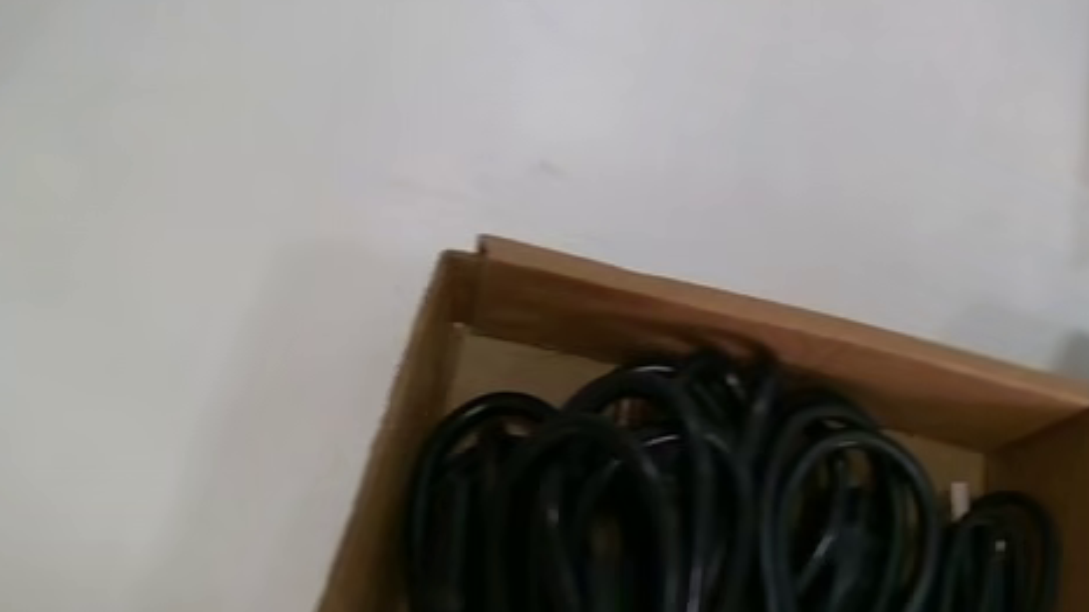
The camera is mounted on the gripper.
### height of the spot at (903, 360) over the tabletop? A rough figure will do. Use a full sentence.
Relative to the tabletop, the height of the spot at (903, 360) is 2 inches.

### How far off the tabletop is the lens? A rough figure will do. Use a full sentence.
The lens's height over the tabletop is 10 inches.

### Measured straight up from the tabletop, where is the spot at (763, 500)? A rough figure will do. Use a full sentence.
Relative to the tabletop, the height of the spot at (763, 500) is 2 inches.

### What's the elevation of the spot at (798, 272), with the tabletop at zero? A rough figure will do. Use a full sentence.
Measured up from the tabletop, the spot at (798, 272) is at 0 inches.

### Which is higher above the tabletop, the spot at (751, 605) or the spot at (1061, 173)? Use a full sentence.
The one that's higher is the spot at (751, 605).

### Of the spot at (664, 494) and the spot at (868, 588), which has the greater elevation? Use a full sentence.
The one that's higher is the spot at (664, 494).

